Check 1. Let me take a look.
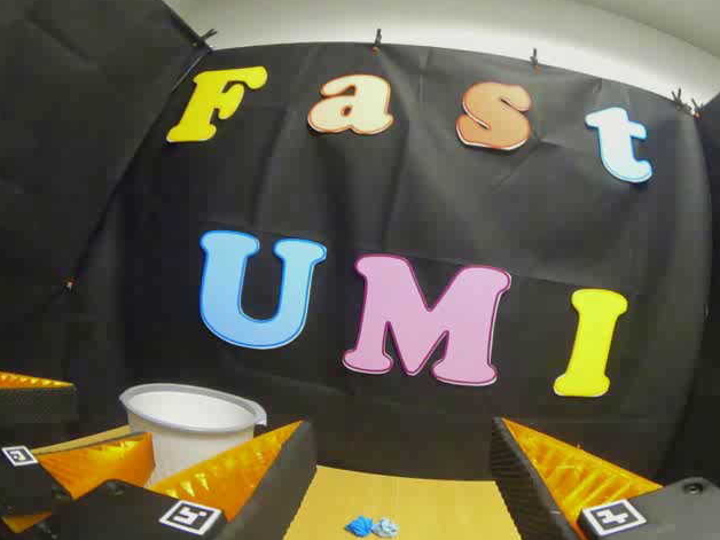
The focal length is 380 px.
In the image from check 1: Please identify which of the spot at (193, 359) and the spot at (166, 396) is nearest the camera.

The spot at (166, 396).

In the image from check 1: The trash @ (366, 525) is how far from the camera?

20.2 inches.

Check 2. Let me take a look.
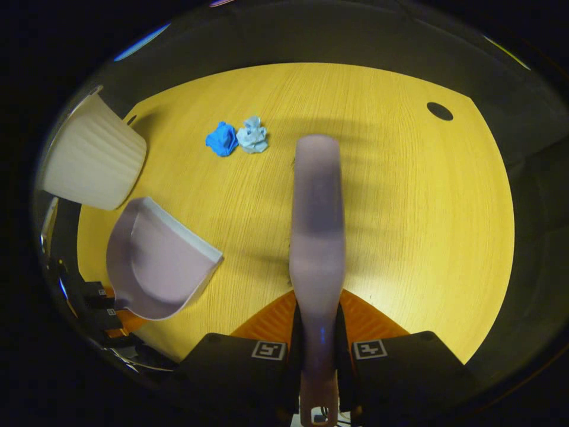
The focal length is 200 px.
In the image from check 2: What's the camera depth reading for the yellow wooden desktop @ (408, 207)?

7.4 inches.

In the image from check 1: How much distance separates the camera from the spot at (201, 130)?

35.2 inches.

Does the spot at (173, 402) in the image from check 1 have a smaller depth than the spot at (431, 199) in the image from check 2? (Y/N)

N.

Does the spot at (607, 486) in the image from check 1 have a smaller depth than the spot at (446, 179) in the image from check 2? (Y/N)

Y.

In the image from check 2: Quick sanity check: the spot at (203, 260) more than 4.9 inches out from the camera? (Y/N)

Y.

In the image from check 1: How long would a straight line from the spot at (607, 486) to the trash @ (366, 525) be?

25.2 inches.

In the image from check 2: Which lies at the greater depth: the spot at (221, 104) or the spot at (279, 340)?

The spot at (221, 104).

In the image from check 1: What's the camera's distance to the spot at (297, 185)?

33.6 inches.

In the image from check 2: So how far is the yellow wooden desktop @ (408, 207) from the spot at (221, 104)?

14.7 inches.

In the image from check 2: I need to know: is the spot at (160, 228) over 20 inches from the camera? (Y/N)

N.

